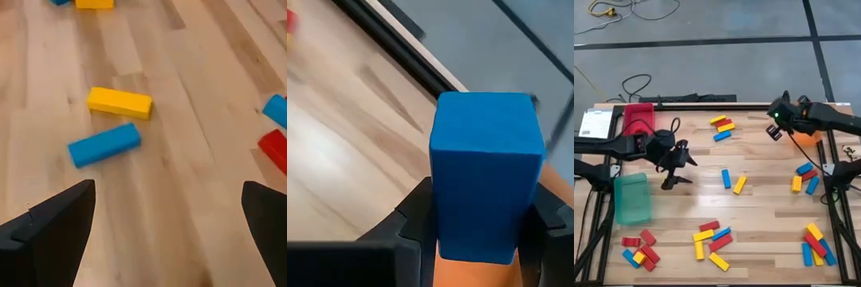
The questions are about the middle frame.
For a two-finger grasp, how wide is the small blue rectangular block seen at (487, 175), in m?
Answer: 0.029 m.
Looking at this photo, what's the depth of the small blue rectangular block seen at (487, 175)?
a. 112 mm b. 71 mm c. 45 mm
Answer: b.
